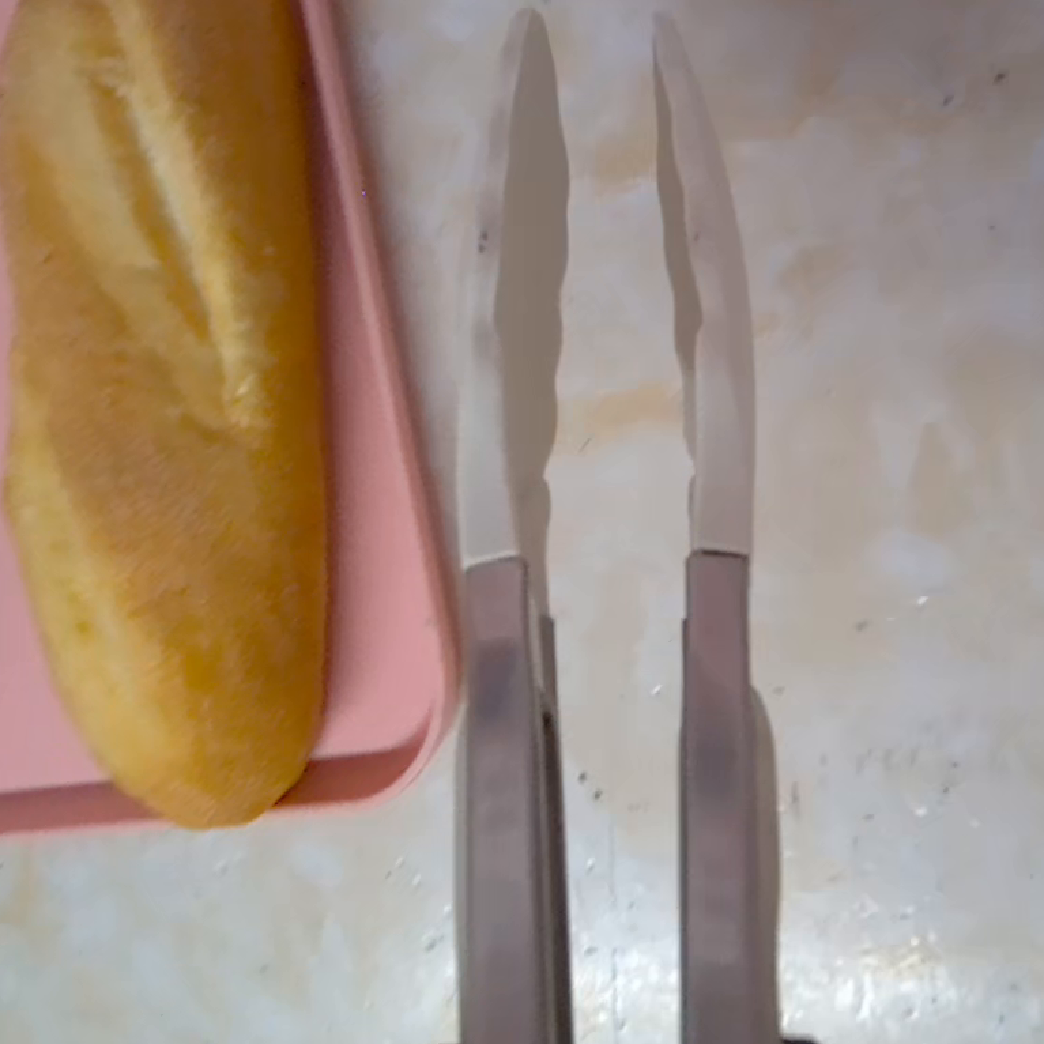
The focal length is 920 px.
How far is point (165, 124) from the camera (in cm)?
17.8
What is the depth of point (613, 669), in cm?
21.7
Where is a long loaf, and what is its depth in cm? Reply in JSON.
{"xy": [166, 357], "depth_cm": 18.3}
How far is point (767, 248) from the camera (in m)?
0.194
